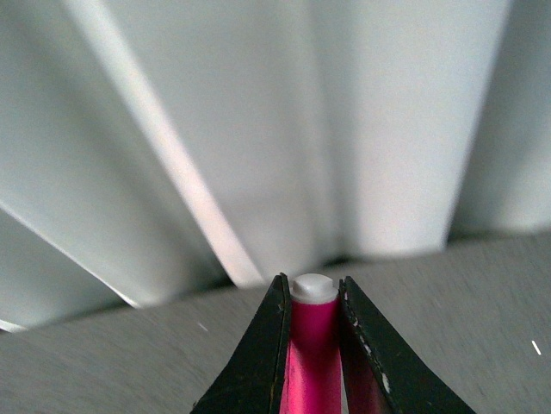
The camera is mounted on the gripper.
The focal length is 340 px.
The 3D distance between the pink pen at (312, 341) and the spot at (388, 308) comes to 28.5 centimetres.
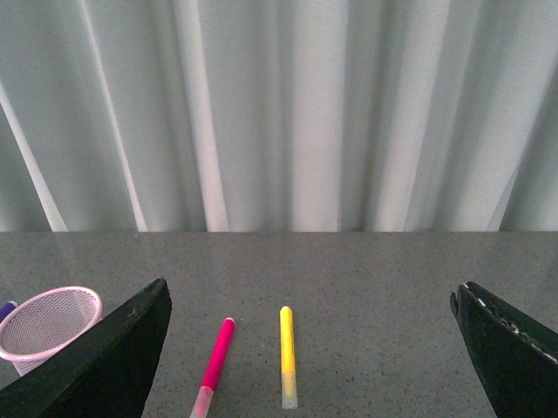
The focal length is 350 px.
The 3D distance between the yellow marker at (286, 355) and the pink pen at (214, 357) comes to 8.2 centimetres.
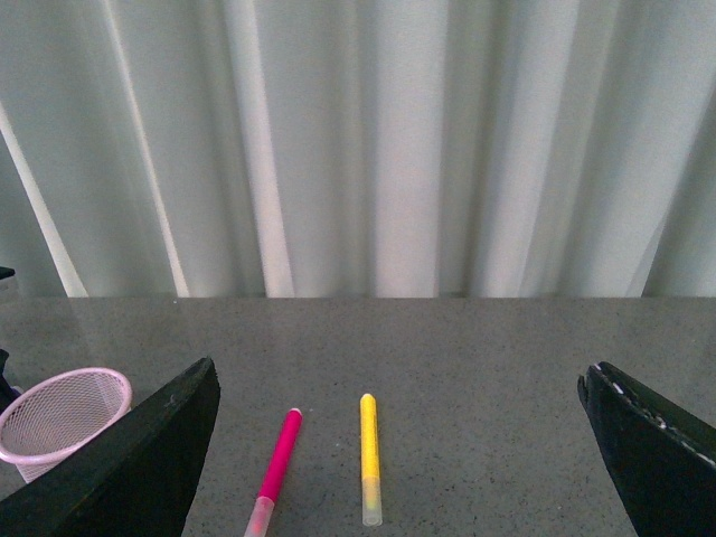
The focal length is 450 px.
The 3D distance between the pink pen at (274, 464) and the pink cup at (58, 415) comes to 18.5 centimetres.
